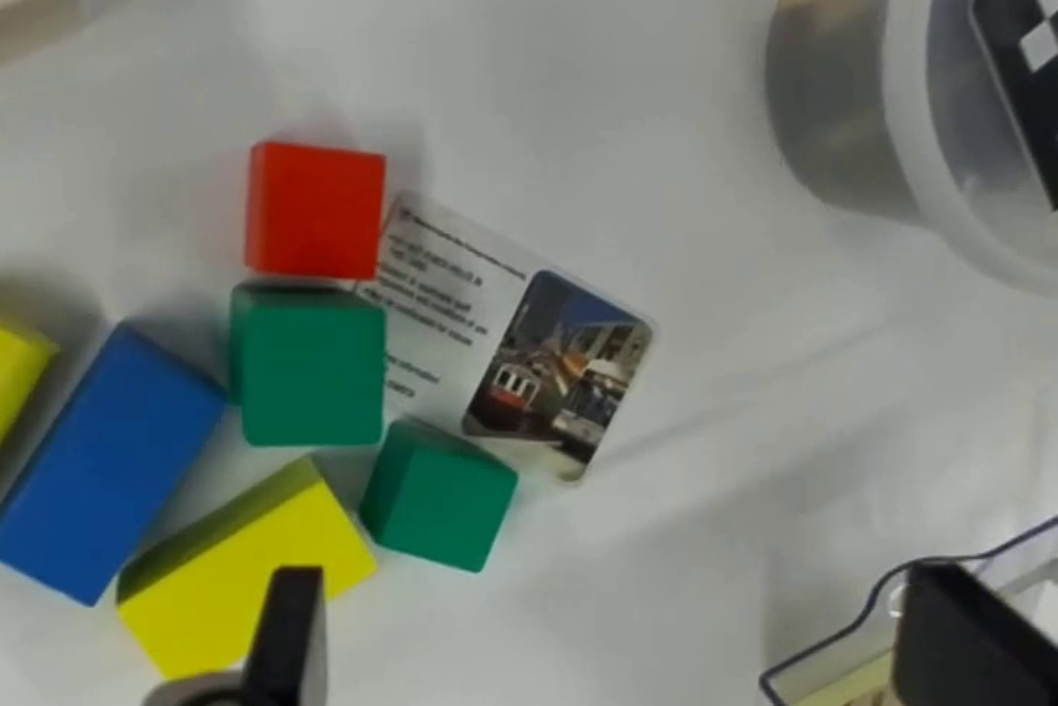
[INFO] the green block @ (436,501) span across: 36mm.
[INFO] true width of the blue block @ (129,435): 31mm.
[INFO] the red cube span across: 31mm.
